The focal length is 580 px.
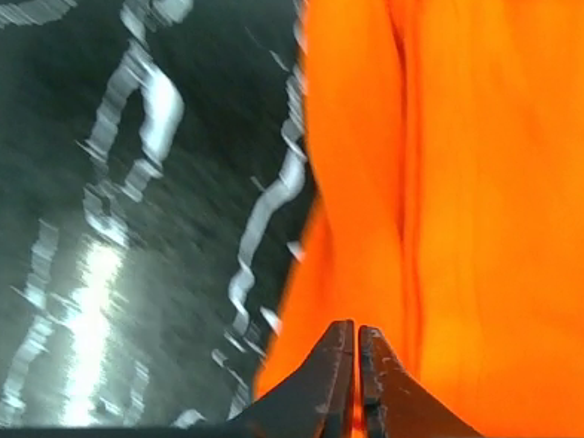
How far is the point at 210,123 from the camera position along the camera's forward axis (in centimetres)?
18.7

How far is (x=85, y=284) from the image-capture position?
18.5cm

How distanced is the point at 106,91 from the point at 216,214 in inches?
1.91

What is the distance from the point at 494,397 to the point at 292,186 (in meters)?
0.093

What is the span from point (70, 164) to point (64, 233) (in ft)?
0.069

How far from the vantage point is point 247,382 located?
0.616 ft

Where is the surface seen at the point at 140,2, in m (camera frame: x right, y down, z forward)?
(-0.045, -0.064, 0.185)

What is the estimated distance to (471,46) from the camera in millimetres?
180

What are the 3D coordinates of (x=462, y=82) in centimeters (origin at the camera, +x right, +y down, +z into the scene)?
(5.3, -4.2, 17.9)

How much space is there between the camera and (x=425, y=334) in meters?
0.169

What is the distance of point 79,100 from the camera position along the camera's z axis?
0.606 feet

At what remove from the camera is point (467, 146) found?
0.176 m

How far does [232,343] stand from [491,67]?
12.0 cm

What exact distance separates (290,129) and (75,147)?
65mm

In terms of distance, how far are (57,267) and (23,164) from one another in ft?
0.106

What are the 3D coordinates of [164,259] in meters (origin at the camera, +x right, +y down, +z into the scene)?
(-0.039, 0.013, 0.186)

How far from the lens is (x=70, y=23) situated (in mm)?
184

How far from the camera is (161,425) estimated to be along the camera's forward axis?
186 mm
